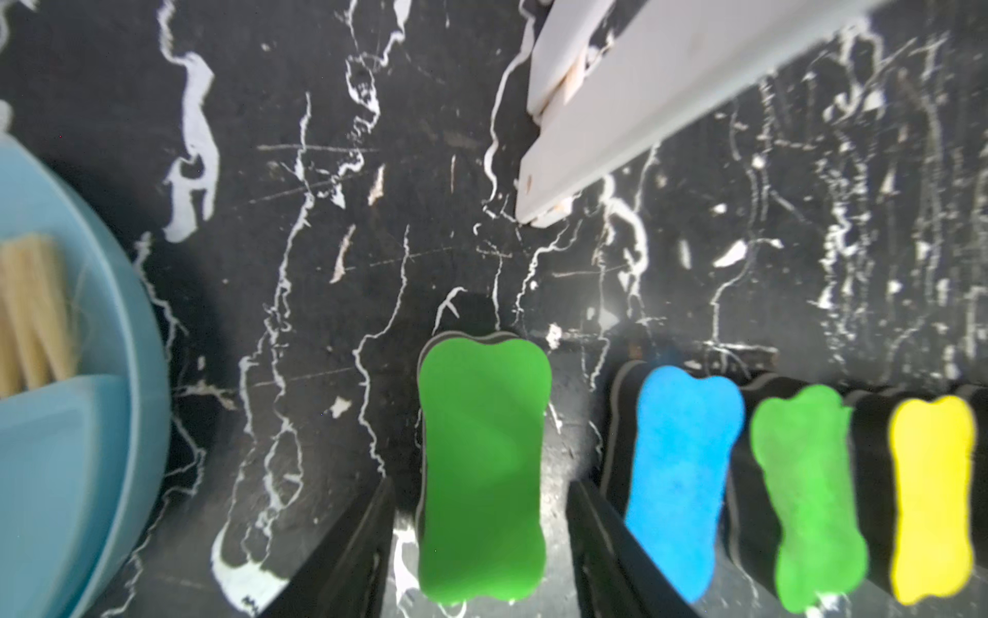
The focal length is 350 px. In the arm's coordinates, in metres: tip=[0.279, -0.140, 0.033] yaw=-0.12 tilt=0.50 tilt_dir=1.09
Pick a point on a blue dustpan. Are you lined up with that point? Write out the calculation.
Blue dustpan: at (125, 439)
Going straight down, the gripper lands at: (481, 491)
Offset right in the picture ≈ -0.092 m
Offset up in the picture ≈ 0.018 m
Picture right, in the arm's axes = (cos(yaw), sin(yaw)) = (cos(-0.12), sin(-0.12)) = (0.993, -0.120)
Picture up, in the arm's axes = (-sin(yaw), cos(yaw)) = (0.120, 0.993)
Move = offset right · picture right + offset up · picture up = -0.092 · (0.993, -0.120) + 0.018 · (0.120, 0.993) = (-0.089, 0.029) m
Target = tip + move = (0.279, -0.140) + (-0.089, 0.029) = (0.190, -0.111) m
Distance to move = √((-0.089)² + 0.029²) = 0.094 m
Lined up (within 0.02 m)? 0.094 ≥ 0.02, so no
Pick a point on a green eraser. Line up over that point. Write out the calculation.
Green eraser: at (485, 384)
Going straight down, the gripper lands at: (481, 491)
Offset right in the picture ≈ 0.001 m
Offset up in the picture ≈ 0.028 m
Picture right, in the arm's axes = (cos(yaw), sin(yaw)) = (cos(-0.12), sin(-0.12)) = (0.993, -0.120)
Picture up, in the arm's axes = (-sin(yaw), cos(yaw)) = (0.120, 0.993)
Move = offset right · picture right + offset up · picture up = 0.001 · (0.993, -0.120) + 0.028 · (0.120, 0.993) = (0.004, 0.028) m
Target = tip + move = (0.279, -0.140) + (0.004, 0.028) = (0.283, -0.112) m
Distance to move = √(0.004² + 0.028²) = 0.028 m
Lined up before moving (within 0.02 m)? 0.028 ≥ 0.02, so no
